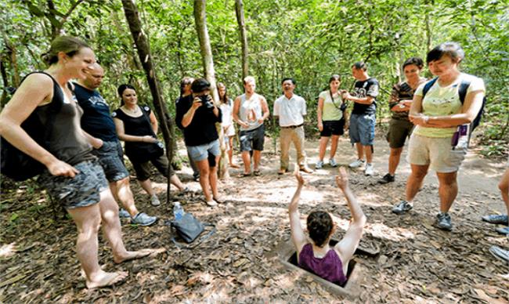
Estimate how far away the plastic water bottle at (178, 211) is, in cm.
302.3
